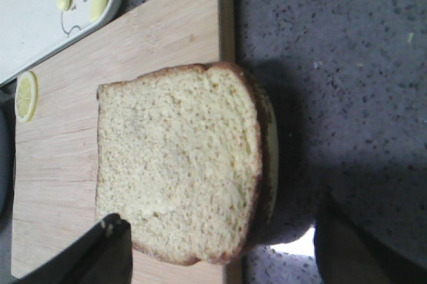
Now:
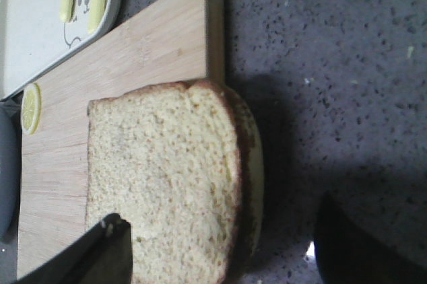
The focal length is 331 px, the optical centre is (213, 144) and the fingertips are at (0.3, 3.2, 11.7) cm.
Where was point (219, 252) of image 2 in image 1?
[239, 218]
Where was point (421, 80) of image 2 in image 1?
[421, 62]
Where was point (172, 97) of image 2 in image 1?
[190, 78]
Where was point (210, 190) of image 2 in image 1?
[230, 163]
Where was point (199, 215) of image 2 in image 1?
[219, 186]
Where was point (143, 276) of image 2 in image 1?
[160, 248]
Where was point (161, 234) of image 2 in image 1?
[180, 207]
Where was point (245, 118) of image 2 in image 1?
[262, 97]
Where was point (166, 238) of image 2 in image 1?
[185, 210]
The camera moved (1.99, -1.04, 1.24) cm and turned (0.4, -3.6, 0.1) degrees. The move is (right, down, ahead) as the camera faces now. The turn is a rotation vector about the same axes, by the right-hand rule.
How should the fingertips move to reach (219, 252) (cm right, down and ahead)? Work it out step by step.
Match in image 1: (239, 218)
Lens distortion: small
With the camera's turn undone = (239, 218) rotated by (-0.4, 3.6, -0.1) degrees = (260, 221)
Shift in x = 260 - 219 = 41 px
Pixels from centre = 260 - 213 = 47 px
Depth = (focal length × move right - pixels from centre × move ahead) / shift = (331 × 1.99 - 47 × 1.24) / 41 = (658.69 - 58.28) / 41 = 600.41 / 41 = 14.6 cm
Right of the camera = (x - centre x) × depth / focal length = (219 - 213) × 14.6 / 331 = 0.3 cm
Down from the camera = (y - centre y) × depth / focal length = (252 - 144) × 14.6 / 331 = 4.8 cm
From the fingertips = (right, down, depth) - fingertips = (0.3, 4.8, 14.6) - (0.3, 3.2, 11.7) = (0.0, 1.6, 2.9) cm
Between the fingers? no
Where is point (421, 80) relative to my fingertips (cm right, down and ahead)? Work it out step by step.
Match in image 1: (421, 62)
Lens distortion: small
With the camera's turn undone = (421, 62) rotated by (-0.4, 3.6, -0.1) degrees = (451, 61)
Shift in x = 451 - 421 = 30 px
Pixels from centre = 451 - 213 = 238 px
Depth = (focal length × move right - pixels from centre × move ahead) / shift = (331 × 1.99 - 238 × 1.24) / 30 = (658.69 - 295.12) / 30 = 363.57 / 30 = 12.1 cm
Right of the camera = (x - centre x) × depth / focal length = (421 - 213) × 12.1 / 331 = 7.6 cm
Down from the camera = (y - centre y) × depth / focal length = (80 - 144) × 12.1 / 331 = -2.3 cm
From the fingertips = (right, down, depth) - fingertips = (7.6, -2.3, 12.1) - (0.3, 3.2, 11.7) = (7.3, -5.5, 0.4) cm
Between the fingers? no
